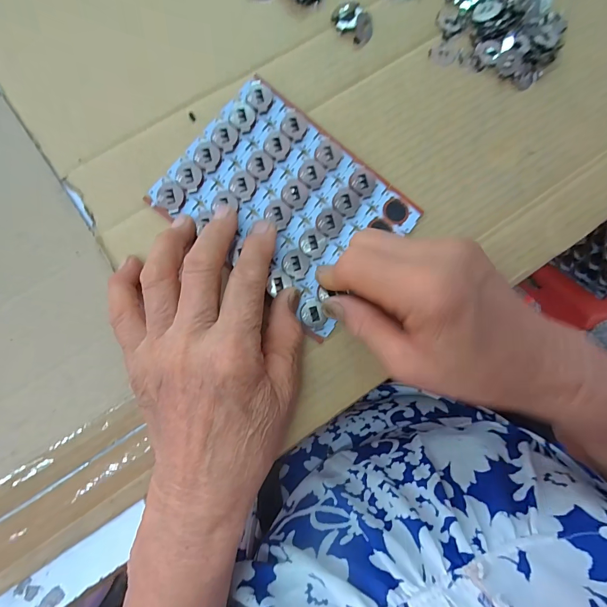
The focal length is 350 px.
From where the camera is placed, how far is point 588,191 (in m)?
0.258

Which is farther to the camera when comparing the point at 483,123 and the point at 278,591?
the point at 483,123

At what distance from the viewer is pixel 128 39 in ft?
0.954

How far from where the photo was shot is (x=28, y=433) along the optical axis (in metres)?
0.213

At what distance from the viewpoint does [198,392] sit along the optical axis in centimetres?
17.2

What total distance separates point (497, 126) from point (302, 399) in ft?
0.788

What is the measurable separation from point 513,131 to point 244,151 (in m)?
0.196

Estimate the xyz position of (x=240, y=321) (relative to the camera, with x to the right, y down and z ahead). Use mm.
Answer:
(-32, 9, 181)

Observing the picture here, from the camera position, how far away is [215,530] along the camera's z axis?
17.8cm

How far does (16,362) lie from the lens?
218 mm

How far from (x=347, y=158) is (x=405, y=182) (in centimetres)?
4.5

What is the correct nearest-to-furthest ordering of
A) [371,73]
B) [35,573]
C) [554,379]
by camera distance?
[554,379]
[35,573]
[371,73]

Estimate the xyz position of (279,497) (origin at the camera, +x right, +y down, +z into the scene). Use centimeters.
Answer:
(-2.1, 16.9, 30.7)

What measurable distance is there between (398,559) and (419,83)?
30.9 centimetres

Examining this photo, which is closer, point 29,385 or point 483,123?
point 29,385

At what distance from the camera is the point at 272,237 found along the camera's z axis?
0.221 m

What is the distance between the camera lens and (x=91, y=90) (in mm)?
274

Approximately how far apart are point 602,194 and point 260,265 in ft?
0.841

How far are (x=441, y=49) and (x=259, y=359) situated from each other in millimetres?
260

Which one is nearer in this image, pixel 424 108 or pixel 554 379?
pixel 554 379

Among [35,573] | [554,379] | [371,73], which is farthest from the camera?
[371,73]

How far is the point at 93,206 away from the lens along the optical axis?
232mm

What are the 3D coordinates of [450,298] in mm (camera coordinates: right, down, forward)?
(65, -2, 155)
